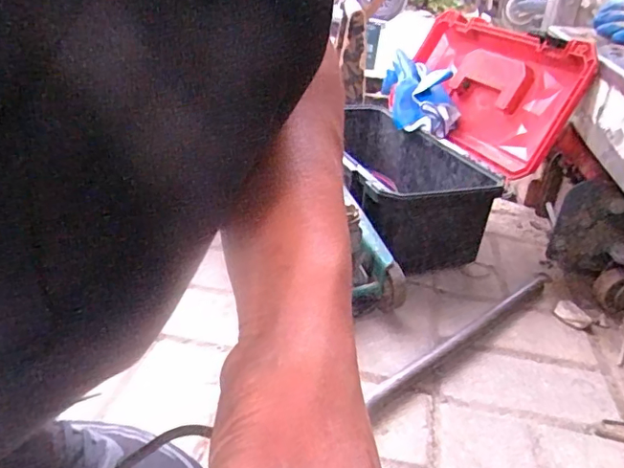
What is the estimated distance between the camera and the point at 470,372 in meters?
0.590

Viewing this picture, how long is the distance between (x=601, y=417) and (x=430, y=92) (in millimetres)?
539

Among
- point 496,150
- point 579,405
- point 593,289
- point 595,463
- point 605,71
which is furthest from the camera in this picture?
point 496,150

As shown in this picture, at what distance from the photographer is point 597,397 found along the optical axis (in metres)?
0.568

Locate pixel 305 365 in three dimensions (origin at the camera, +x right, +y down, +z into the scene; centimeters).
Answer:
(-0.2, 4.6, 19.3)

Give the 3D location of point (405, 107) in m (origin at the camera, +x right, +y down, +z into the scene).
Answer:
(0.159, -0.215, 0.904)

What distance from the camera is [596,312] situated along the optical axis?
2.303 ft

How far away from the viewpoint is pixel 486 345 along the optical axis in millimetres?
635

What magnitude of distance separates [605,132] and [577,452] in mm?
356

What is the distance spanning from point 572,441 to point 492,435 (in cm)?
7.7

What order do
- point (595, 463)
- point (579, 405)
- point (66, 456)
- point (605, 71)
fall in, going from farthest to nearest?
point (605, 71) > point (579, 405) > point (595, 463) > point (66, 456)

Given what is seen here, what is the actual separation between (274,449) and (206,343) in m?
0.440

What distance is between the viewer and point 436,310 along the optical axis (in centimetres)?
68.0

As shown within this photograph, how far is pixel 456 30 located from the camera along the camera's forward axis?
92.8cm

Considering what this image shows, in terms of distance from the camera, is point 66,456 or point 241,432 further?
point 66,456

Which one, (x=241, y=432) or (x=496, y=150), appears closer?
(x=241, y=432)

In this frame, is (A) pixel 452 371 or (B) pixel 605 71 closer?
(A) pixel 452 371

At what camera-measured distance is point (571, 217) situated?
0.754 m

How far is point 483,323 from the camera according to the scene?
0.658m

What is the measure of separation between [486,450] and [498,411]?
0.058 m

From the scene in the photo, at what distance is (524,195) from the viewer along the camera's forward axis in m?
0.994

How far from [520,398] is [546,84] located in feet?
1.461

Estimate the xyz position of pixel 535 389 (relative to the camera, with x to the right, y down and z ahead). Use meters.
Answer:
(0.239, 0.165, 0.577)
